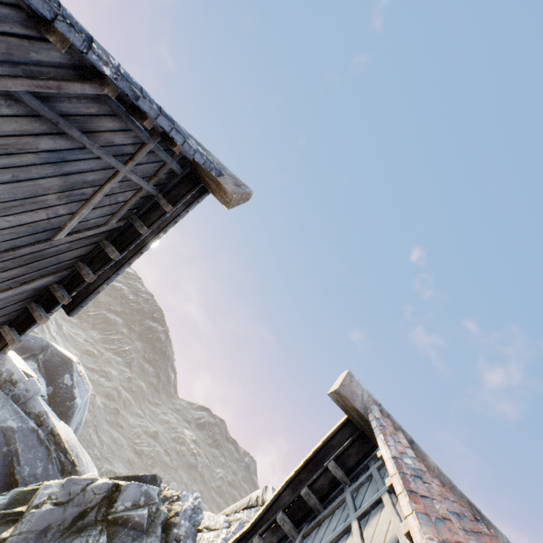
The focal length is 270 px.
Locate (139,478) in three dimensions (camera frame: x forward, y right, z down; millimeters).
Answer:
(8859, -4305, 6741)

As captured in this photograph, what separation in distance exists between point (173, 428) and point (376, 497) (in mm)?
85197

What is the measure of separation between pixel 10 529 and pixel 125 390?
67.6 metres

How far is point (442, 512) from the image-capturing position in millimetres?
1960

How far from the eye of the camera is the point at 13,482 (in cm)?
880

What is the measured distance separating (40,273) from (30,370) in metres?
17.2

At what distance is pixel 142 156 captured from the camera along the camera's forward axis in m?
2.98

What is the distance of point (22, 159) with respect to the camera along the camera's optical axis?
2.24 m

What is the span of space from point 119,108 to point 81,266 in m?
2.03

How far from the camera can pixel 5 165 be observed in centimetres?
219

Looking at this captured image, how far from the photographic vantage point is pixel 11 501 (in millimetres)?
7410

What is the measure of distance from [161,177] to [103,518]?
29.9 ft

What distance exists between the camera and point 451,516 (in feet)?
7.36

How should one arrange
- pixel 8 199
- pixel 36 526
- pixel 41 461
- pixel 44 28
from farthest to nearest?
1. pixel 41 461
2. pixel 36 526
3. pixel 8 199
4. pixel 44 28

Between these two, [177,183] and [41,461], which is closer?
[177,183]

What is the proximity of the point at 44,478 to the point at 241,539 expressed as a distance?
1046 centimetres

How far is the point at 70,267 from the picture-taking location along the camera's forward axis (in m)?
3.44

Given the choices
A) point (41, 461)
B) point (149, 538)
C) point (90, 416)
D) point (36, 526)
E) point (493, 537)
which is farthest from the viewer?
point (90, 416)

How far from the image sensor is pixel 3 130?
2020 mm

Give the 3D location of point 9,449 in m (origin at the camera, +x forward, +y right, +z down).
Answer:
(8.98, -8.65, 5.88)

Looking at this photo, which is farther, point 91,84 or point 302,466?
point 302,466

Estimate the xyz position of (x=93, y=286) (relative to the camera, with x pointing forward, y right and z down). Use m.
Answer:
(3.50, -2.29, 0.19)

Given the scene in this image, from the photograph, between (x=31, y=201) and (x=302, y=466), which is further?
(x=302, y=466)
